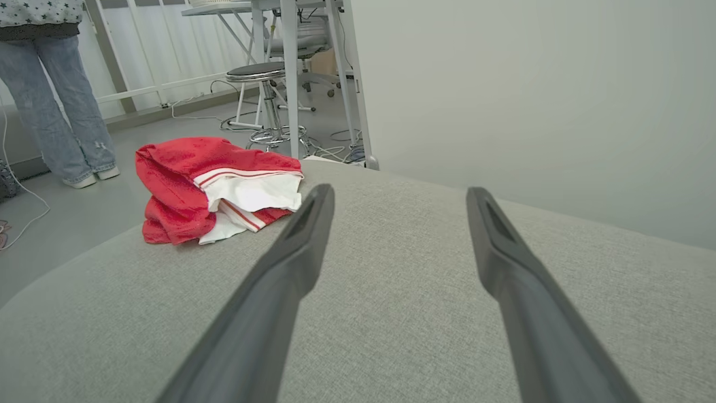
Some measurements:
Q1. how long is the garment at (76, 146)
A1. around 0.7 m

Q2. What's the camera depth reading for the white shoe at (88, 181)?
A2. around 1.7 m

